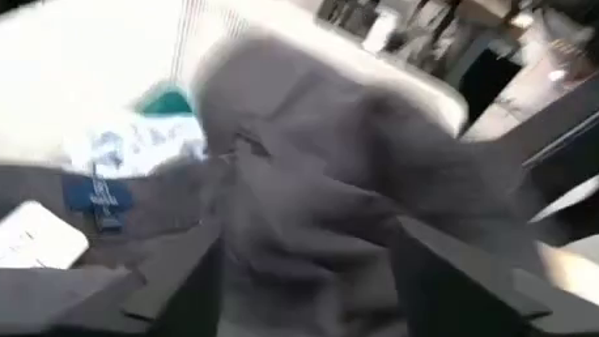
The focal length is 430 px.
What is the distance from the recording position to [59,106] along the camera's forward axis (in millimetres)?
296

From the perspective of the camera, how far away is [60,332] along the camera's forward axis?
0.034 meters

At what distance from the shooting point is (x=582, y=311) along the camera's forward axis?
64mm

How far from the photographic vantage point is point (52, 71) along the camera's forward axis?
0.917ft

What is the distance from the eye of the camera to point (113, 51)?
0.328m

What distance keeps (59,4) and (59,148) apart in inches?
4.21

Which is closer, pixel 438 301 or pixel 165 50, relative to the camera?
pixel 438 301

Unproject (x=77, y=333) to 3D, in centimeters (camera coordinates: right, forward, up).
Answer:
(-2.0, 3.7, -1.5)

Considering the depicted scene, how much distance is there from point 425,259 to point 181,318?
50 mm

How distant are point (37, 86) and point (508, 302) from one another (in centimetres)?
30.2

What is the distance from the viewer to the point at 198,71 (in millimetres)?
431

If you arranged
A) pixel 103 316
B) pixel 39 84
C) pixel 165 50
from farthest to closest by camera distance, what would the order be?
pixel 165 50 > pixel 39 84 > pixel 103 316

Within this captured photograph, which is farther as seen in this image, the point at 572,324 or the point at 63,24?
the point at 63,24

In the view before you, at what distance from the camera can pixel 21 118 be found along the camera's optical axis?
270 mm

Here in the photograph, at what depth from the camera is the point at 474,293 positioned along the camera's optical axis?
73 mm

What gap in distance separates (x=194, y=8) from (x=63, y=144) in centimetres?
17.4

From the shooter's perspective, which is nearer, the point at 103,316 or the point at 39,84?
the point at 103,316

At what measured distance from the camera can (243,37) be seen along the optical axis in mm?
395

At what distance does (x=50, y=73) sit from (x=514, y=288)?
30.3 centimetres

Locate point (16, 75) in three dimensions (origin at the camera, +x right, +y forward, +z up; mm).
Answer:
(-178, 253, 59)

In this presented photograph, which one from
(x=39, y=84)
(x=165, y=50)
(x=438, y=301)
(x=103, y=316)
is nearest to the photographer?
(x=103, y=316)

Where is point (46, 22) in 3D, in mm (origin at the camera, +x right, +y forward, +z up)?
(-162, 260, 93)

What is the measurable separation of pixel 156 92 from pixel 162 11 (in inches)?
2.91
